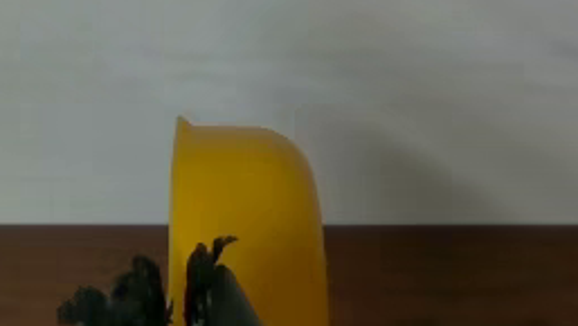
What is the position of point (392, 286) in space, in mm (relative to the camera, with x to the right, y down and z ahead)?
(62, 77, 494)

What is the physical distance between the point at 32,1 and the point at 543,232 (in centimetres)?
36.2

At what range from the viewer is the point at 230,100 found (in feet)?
1.392

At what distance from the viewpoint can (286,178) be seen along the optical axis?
145 millimetres

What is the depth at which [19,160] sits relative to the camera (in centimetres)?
45.6

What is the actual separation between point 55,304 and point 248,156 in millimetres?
369

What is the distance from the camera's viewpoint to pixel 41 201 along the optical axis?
1.610 feet

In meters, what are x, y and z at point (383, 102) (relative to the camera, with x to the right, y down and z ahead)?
(0.052, -0.036, 0.433)

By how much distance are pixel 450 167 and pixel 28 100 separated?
0.861 feet

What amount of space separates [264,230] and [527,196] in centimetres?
39.9

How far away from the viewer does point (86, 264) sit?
19.33 inches

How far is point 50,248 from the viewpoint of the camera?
0.498 m

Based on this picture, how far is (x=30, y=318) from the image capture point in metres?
0.464

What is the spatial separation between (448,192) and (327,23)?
0.163 m

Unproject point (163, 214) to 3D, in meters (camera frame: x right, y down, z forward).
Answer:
(-0.088, 0.035, 0.505)

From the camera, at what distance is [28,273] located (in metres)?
0.486

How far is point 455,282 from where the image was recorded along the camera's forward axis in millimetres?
499
